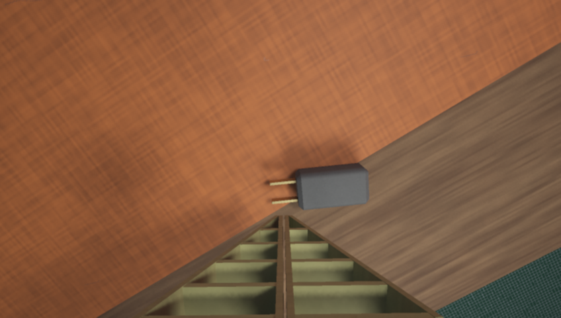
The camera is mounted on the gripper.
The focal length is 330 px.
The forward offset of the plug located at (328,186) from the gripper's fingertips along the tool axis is 62 mm.
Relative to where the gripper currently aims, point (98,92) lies 116 mm to the left and 56 mm up.
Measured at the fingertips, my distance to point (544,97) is 201 mm.
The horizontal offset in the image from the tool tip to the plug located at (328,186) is 28 mm to the right.
